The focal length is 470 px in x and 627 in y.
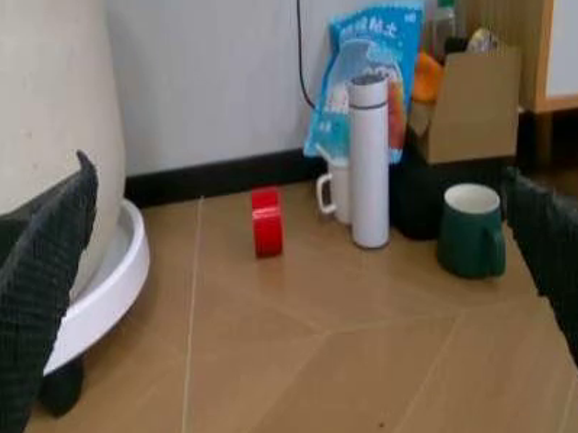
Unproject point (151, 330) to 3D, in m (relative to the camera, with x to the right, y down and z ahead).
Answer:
(-0.215, 0.133, 0.720)

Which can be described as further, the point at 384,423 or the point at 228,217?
the point at 228,217

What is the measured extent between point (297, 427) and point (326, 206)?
0.402 meters

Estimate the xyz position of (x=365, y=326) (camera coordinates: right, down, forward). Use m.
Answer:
(0.109, 0.118, 0.693)

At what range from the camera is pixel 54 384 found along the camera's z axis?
1.949ft

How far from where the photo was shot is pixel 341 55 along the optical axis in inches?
36.39

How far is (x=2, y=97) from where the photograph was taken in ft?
1.540

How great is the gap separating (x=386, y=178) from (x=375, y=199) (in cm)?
3.1

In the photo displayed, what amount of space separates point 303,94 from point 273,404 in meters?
0.584

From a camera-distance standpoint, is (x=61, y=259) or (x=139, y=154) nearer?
(x=61, y=259)

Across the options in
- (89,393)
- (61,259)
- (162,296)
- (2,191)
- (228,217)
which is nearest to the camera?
(61,259)

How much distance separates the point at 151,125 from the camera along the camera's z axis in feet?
3.318

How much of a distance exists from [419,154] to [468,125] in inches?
3.37

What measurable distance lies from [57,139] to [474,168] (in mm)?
648

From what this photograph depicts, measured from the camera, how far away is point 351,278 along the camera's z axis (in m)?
0.786

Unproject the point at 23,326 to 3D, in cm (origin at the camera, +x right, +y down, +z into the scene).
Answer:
(-4.9, 1.5, 8.3)

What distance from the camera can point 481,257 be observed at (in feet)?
2.390

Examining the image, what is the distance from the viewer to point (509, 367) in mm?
619

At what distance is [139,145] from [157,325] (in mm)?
403

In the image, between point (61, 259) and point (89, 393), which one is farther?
point (89, 393)

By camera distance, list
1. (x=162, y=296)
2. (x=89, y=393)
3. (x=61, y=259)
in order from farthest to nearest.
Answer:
(x=162, y=296) → (x=89, y=393) → (x=61, y=259)

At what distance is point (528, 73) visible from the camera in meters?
0.771

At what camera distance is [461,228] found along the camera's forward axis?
730 millimetres
